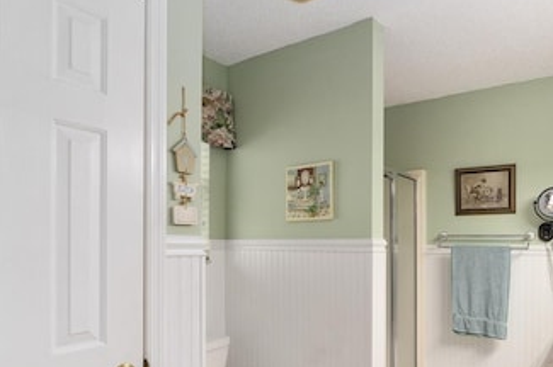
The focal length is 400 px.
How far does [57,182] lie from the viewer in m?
1.09

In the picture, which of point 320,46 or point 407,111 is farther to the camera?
point 407,111

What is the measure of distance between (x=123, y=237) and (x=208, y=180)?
1.33m

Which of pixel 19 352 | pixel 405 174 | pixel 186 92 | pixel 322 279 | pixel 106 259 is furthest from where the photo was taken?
pixel 405 174

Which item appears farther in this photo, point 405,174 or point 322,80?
point 405,174

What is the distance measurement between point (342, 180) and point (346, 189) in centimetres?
5

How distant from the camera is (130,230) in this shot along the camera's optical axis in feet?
3.97

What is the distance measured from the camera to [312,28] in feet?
7.36

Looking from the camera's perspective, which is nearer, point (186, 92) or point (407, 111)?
point (186, 92)

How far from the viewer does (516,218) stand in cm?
253

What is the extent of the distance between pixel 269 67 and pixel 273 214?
2.83 feet

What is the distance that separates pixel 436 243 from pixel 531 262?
0.67m

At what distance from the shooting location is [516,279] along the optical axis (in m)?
2.47

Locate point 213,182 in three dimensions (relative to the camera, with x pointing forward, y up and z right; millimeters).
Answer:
(2597, -20, -356)

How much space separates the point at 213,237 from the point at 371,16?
151 cm

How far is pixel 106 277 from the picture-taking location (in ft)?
3.73

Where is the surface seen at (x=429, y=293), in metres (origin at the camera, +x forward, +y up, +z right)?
(2.84, -0.84, 1.18)

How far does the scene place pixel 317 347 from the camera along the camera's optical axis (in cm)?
207

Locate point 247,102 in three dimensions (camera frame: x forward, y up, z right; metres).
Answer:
(2.62, 0.46, -0.14)

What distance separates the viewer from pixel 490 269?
2.51 metres

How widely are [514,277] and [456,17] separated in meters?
1.67

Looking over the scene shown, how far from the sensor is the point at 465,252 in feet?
8.67

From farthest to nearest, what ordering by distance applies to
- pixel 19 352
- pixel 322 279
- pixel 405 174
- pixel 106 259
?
pixel 405 174 > pixel 322 279 > pixel 106 259 > pixel 19 352
